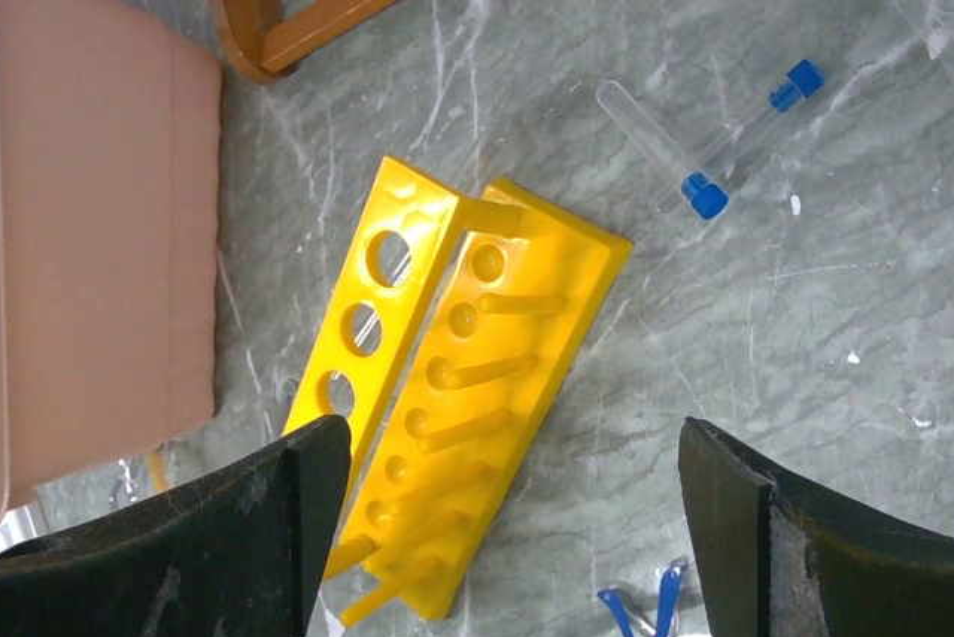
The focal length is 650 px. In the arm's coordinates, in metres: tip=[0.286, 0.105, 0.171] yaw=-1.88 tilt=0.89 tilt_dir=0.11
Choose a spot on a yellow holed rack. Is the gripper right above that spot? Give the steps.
Yellow holed rack: at (541, 261)
Spot straight below the gripper: (687, 369)
Gap right in the image ≈ -0.066 m
Gap up in the image ≈ 0.050 m
Image right, in the arm's axes = (cos(yaw), sin(yaw)) = (cos(-1.88), sin(-1.88)) = (-0.304, -0.953)
Image up, in the arm's axes = (-sin(yaw), cos(yaw)) = (0.953, -0.304)
Move = gap right * image right + gap up * image up = -0.066 * (-0.304, -0.953) + 0.050 * (0.953, -0.304) = (0.068, 0.048) m
Goal = tip + move = (0.286, 0.105) + (0.068, 0.048) = (0.354, 0.153) m
Length of the move = sqrt(0.068^2 + 0.048^2) = 0.083 m
Lined up (within 0.02 m)? 0.083 >= 0.02, so no
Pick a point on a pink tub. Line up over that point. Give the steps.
Pink tub: at (54, 215)
Spot straight below the gripper: (687, 369)
Gap right in the image ≈ -0.281 m
Gap up in the image ≈ 0.073 m
Image right, in the arm's axes = (cos(yaw), sin(yaw)) = (cos(-1.88), sin(-1.88)) = (-0.304, -0.953)
Image up, in the arm's axes = (-sin(yaw), cos(yaw)) = (0.953, -0.304)
Move = gap right * image right + gap up * image up = -0.281 * (-0.304, -0.953) + 0.073 * (0.953, -0.304) = (0.155, 0.246) m
Goal = tip + move = (0.286, 0.105) + (0.155, 0.246) = (0.441, 0.351) m
Length of the move = sqrt(0.155^2 + 0.246^2) = 0.291 m
Lined up before moving (within 0.02 m)? 0.291 >= 0.02, so no
